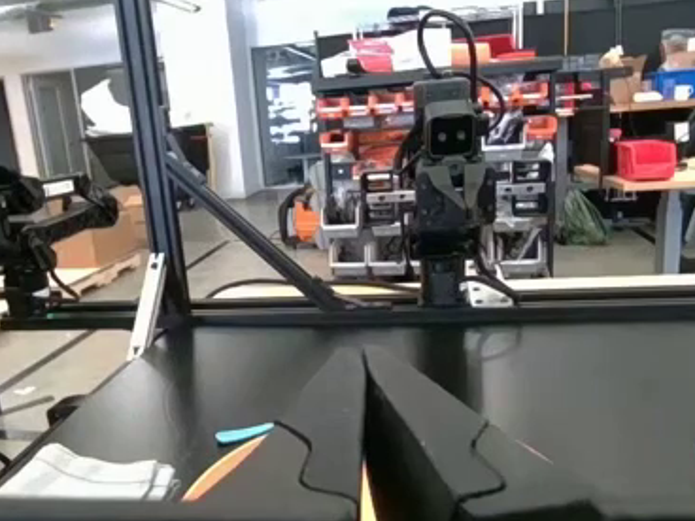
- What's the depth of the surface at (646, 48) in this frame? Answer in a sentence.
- The z-distance from the camera to the surface at (646, 48) is 180.4 inches.
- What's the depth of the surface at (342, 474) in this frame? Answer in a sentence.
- The z-distance from the camera to the surface at (342, 474) is 2.4 inches.
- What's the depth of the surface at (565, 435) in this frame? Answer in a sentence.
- The z-distance from the camera to the surface at (565, 435) is 20.1 inches.
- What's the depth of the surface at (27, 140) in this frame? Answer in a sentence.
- The z-distance from the camera to the surface at (27, 140) is 199.1 inches.
